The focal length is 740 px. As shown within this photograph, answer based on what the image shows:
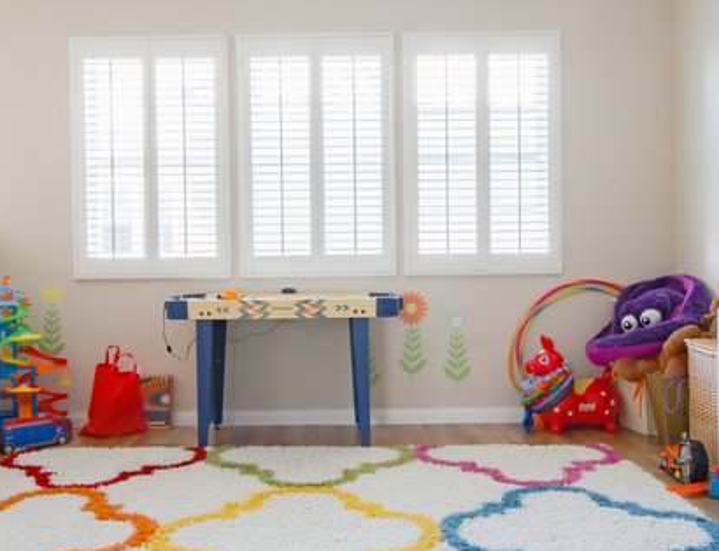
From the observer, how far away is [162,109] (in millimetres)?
4223

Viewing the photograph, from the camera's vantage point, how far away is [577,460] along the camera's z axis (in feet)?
11.3

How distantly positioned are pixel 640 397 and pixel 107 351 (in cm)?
293

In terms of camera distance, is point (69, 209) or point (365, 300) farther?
point (69, 209)

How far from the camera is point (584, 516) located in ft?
8.87

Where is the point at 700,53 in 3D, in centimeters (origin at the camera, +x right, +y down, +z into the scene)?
(184, -121, 406)

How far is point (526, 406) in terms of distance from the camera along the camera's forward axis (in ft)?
13.6

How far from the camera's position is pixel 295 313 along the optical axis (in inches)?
141

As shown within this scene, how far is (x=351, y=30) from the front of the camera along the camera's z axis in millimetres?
4262

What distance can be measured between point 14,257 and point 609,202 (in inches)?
138

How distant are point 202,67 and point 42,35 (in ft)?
3.18

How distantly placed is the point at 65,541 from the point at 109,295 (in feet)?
6.53

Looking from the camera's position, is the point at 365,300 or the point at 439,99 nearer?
the point at 365,300

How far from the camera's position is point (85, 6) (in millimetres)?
4227

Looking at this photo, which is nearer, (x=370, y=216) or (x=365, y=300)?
(x=365, y=300)

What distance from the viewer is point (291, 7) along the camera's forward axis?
14.0 feet

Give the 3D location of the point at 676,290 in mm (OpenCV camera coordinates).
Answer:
(1684, 76, 4025)

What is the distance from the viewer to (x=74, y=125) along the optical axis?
13.8 ft

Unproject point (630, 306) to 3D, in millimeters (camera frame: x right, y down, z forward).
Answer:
(1466, 163, 4087)

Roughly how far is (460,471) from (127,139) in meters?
2.62

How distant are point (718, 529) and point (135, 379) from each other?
2.86 metres
